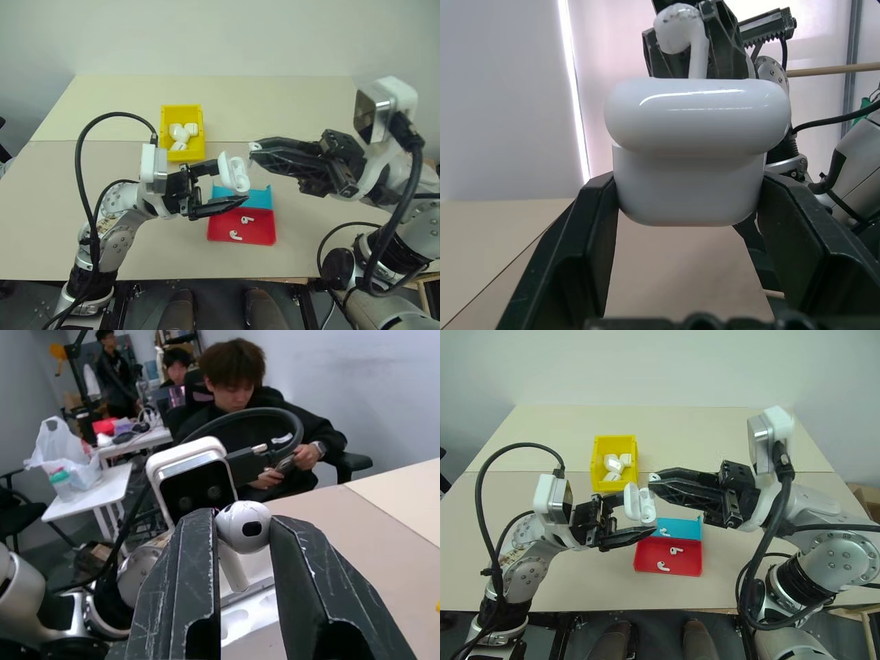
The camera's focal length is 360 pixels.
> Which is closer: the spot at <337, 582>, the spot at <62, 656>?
the spot at <337, 582>
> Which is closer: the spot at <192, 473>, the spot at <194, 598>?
the spot at <194, 598>
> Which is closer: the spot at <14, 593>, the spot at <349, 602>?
the spot at <349, 602>
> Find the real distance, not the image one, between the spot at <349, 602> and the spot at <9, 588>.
291 mm
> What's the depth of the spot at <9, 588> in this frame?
276 mm
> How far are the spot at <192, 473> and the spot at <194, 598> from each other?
130 mm
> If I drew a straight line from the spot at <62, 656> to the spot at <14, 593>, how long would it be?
82 mm
